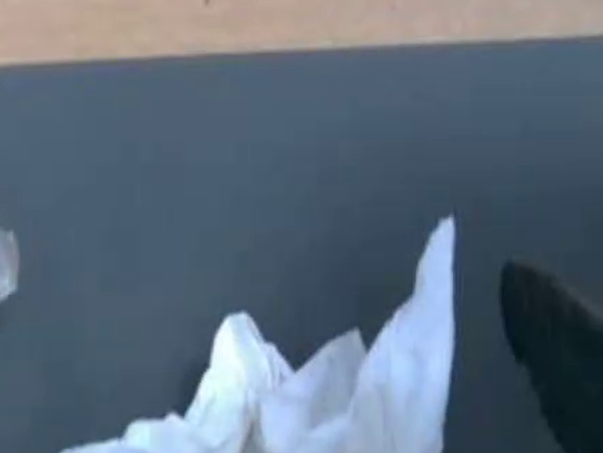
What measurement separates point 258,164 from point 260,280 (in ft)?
0.108

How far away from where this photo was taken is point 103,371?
151 mm

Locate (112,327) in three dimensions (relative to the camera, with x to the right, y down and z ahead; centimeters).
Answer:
(-4.6, 1.8, 15.8)

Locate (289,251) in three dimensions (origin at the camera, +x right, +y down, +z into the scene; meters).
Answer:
(-0.004, 0.005, 0.181)

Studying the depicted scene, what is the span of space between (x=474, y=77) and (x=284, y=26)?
0.064 metres

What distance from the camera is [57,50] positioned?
8.36 inches

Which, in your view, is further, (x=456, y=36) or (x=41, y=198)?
(x=456, y=36)

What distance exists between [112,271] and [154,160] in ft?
0.110

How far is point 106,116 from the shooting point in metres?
0.197

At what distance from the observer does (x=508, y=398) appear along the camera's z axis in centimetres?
16.7

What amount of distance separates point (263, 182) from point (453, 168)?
58 millimetres

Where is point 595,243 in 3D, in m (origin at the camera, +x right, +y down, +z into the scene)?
(0.080, 0.004, 0.202)

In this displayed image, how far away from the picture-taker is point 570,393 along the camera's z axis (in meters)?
0.113

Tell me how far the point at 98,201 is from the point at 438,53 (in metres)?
0.123

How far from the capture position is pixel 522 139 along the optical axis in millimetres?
221

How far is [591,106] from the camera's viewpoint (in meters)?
0.235

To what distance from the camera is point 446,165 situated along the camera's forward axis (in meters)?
0.210

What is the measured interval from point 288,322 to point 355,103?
71 mm

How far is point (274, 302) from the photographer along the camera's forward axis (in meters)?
0.171
